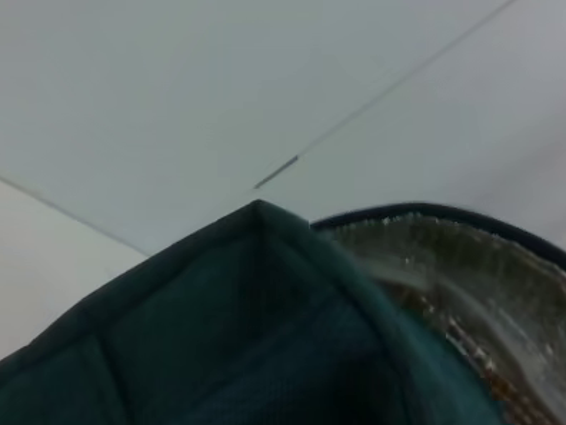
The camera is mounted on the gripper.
Which one is more distant from the lens: the spot at pixel (462,75) or the spot at pixel (212,106)? Answer in a sentence.
=> I think the spot at pixel (462,75).
Report the depth value at the spot at pixel (192,82). No need to be exact. Answer in a sentence.
=> I'd say 55 cm.
Are the camera and the spot at pixel (379,37) less than 80 cm apart? Yes or no?
=> Yes
Taking 100 cm as the threshold, is the spot at pixel (343,79) beyond it from the camera? Yes or no?
=> No
What is the true 3D distance from the spot at pixel (343,79) to the spot at pixel (292,185)? No need to be exact. Tell me briefly.
=> Roughly 13 cm.
How far would I have to move to get from the spot at pixel (199,198) to the spot at pixel (192,82) in a straight line? No need to be exact. Tell me briefly.
=> Around 15 cm, point to point.
What's the spatial distance between the spot at pixel (379,37) and the spot at pixel (212,106)? No need to be exact. Answer in a sentence.
=> It's about 13 cm.
